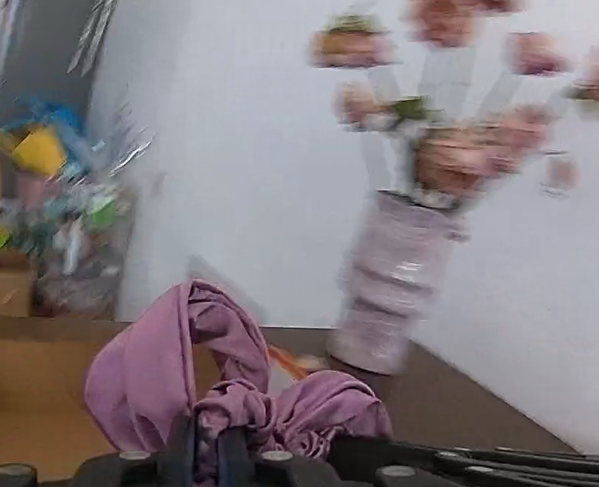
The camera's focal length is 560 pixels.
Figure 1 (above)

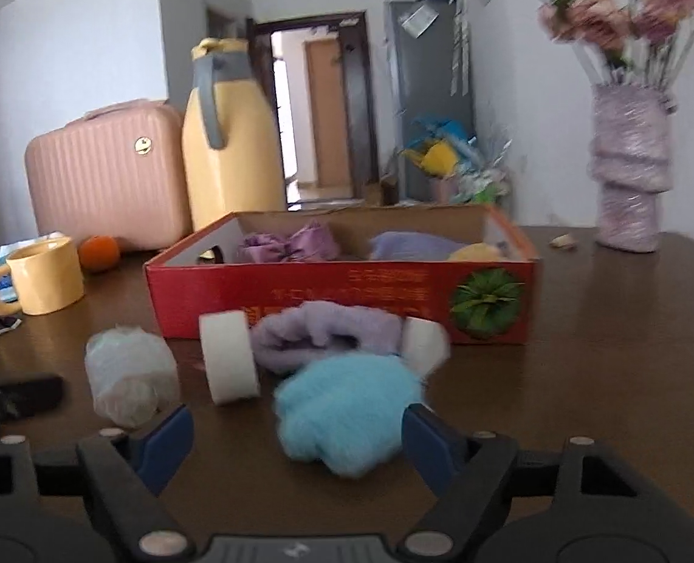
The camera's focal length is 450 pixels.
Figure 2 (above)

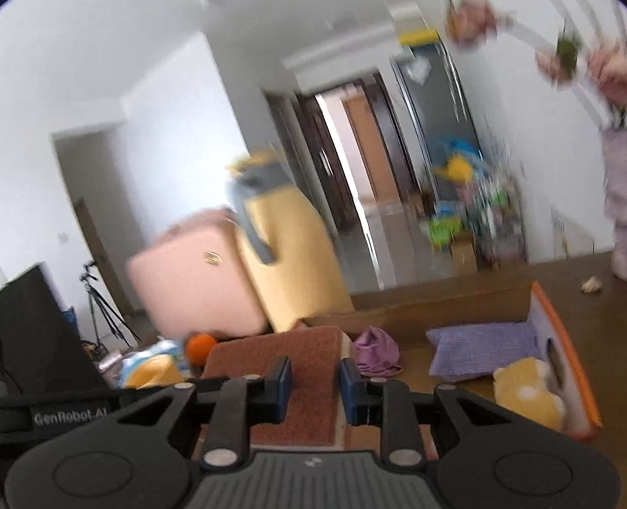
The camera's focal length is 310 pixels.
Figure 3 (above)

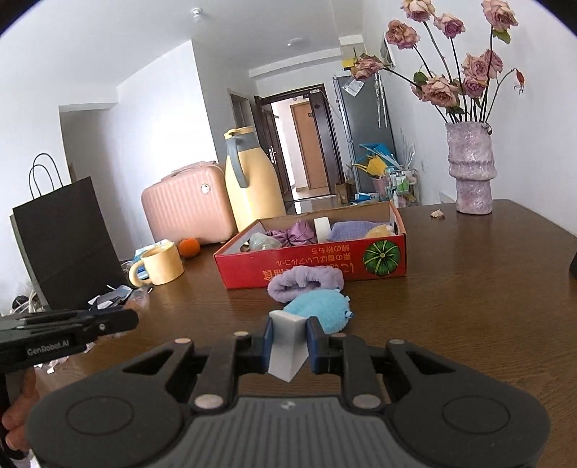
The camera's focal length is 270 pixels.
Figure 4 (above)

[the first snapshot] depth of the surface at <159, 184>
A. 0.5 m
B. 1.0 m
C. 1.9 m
C.
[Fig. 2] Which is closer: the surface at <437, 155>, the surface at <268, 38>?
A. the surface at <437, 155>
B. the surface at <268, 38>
A.
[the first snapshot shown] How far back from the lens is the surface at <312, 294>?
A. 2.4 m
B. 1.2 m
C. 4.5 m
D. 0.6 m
B.
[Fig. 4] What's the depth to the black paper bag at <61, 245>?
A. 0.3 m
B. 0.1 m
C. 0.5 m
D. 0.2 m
C.
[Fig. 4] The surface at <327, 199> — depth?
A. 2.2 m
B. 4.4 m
B.
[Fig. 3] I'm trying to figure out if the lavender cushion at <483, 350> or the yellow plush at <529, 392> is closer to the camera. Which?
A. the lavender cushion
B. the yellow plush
B.
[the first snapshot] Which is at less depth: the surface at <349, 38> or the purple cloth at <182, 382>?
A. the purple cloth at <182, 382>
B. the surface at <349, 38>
A.
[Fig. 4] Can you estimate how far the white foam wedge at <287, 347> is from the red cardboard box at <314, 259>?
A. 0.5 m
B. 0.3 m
B.
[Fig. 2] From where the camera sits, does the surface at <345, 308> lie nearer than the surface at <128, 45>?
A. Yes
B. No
A.
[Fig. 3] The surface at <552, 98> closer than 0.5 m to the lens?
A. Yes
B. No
B.
